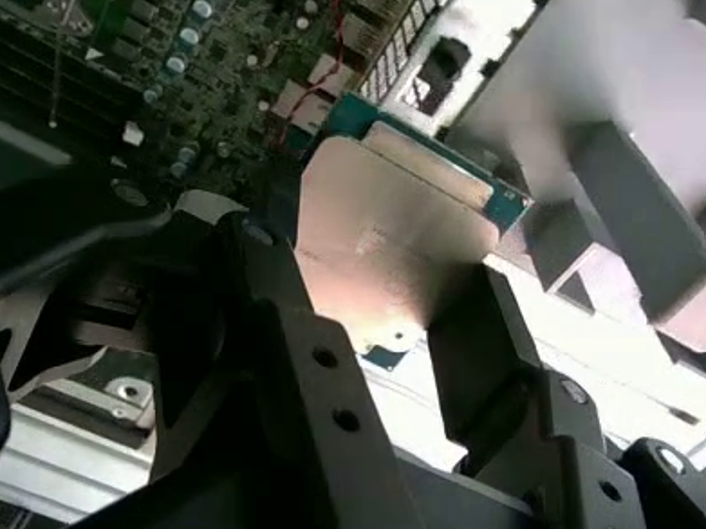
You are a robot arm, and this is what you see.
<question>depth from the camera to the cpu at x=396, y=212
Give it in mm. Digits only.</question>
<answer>145</answer>
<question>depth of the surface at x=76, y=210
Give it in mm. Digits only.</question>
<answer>97</answer>
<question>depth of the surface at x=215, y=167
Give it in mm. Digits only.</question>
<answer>359</answer>
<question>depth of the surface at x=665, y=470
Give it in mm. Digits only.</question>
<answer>107</answer>
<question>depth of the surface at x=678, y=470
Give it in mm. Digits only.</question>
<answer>110</answer>
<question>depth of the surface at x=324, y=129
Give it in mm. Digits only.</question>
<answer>138</answer>
